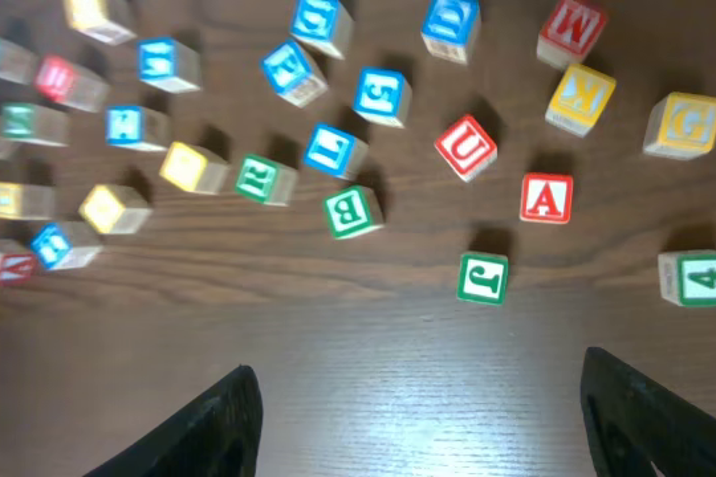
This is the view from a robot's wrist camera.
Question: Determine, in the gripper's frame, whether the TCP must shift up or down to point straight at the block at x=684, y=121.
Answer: up

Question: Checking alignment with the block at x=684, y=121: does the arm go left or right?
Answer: right

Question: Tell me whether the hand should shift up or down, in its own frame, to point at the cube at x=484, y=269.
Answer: down

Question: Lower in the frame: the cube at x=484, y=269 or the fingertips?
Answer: the fingertips

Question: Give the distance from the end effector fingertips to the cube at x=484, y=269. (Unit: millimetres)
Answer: 190

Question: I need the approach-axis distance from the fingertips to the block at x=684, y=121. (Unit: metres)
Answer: 0.186

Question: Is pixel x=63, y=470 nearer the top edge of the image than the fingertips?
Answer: no

